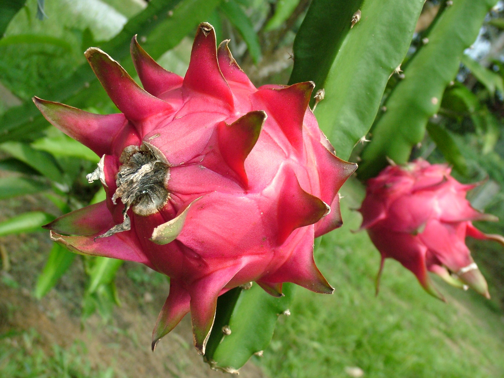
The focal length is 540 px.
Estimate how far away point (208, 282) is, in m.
0.203
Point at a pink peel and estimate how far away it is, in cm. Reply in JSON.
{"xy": [205, 174], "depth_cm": 19.9}
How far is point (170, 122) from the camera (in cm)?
20.6
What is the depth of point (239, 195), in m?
0.200
